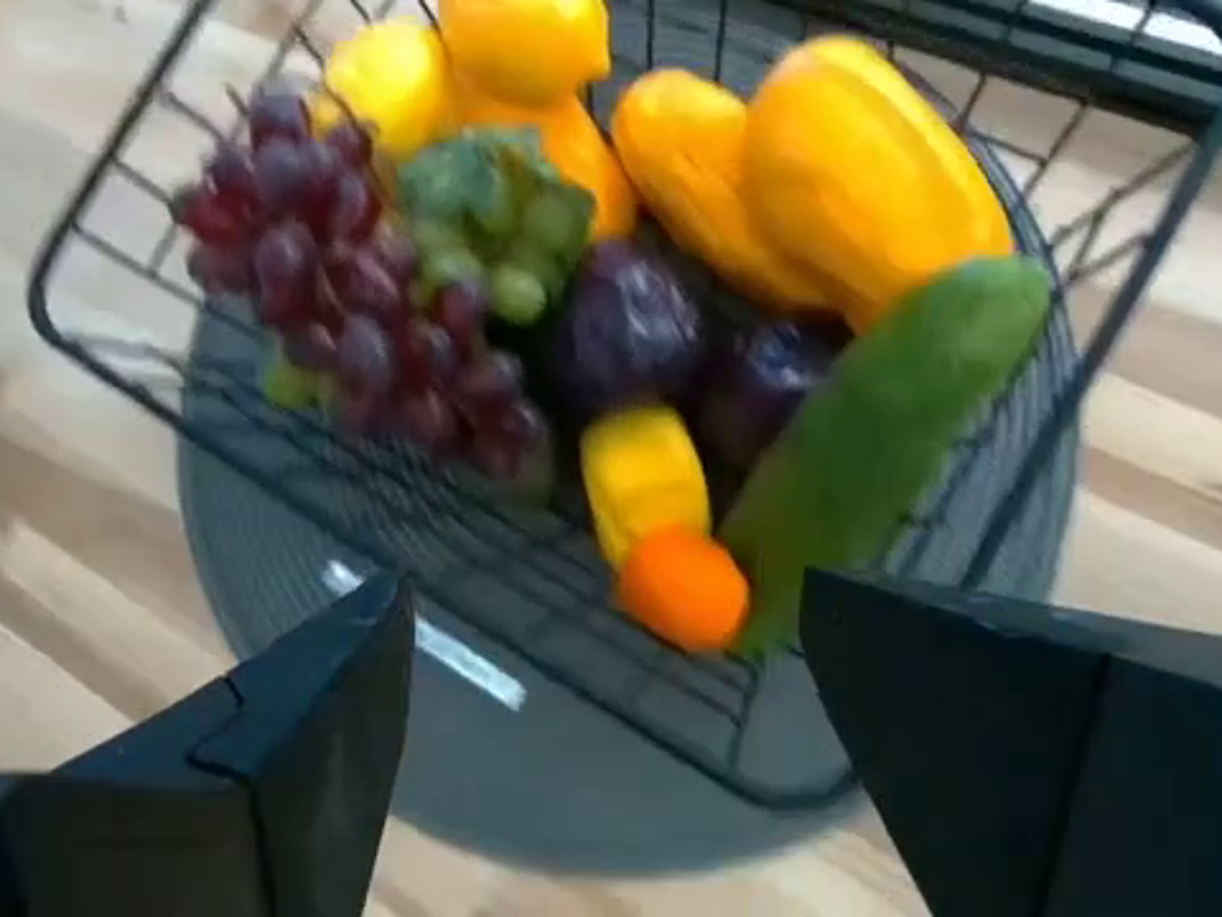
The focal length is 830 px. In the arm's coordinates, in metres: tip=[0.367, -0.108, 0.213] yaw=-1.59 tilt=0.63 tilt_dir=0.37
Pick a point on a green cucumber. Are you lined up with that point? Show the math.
Green cucumber: pixel (874, 436)
Going straight down, the gripper lands at: (704, 622)
Gap right in the image ≈ 0.049 m
Gap up in the image ≈ 0.048 m
Image right, in the arm's axes = (cos(yaw), sin(yaw)) = (cos(-1.59), sin(-1.59)) = (-0.019, -1.000)
Image up, in the arm's axes = (-sin(yaw), cos(yaw)) = (1.000, -0.019)
Move = gap right * image right + gap up * image up = 0.049 * (-0.019, -1.000) + 0.048 * (1.000, -0.019) = (0.047, -0.050) m
Target = tip + move = (0.367, -0.108) + (0.047, -0.050) = (0.414, -0.158) m
Length of the move = sqrt(0.047^2 + (-0.050)^2) = 0.069 m
Lined up (within 0.02 m)? 0.069 >= 0.02, so no
